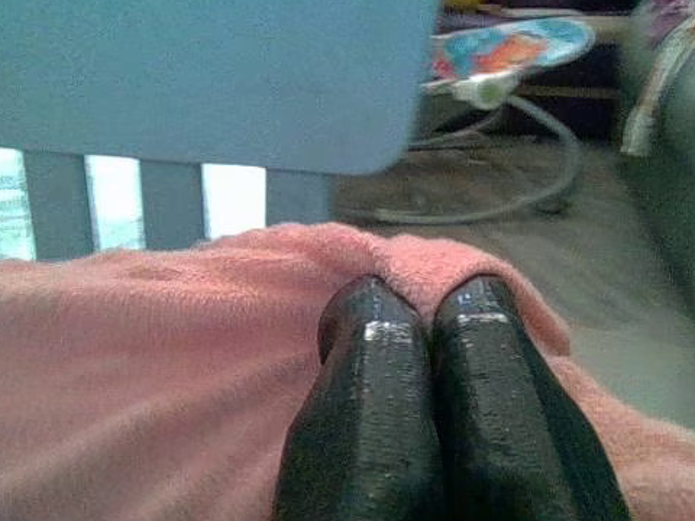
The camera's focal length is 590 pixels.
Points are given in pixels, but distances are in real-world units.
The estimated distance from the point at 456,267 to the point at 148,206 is 36.9 cm.
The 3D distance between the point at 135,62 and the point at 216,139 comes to 7.0 cm.
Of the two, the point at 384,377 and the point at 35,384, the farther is the point at 35,384.
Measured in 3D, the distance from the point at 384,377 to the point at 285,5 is 33.5 cm.
